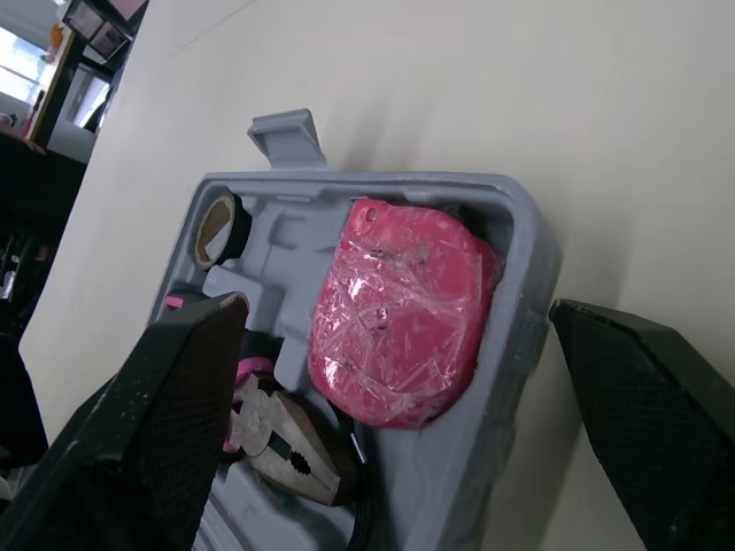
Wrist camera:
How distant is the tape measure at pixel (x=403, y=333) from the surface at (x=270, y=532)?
My estimate is 75 mm.
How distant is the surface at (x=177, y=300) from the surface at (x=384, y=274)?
My estimate is 138 mm.
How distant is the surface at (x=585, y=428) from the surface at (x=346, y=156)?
My estimate is 129 mm.
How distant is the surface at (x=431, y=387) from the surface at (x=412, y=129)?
My estimate is 95 mm.
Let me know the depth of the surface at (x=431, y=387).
97 mm from the camera.
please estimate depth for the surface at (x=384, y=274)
About 113 mm.
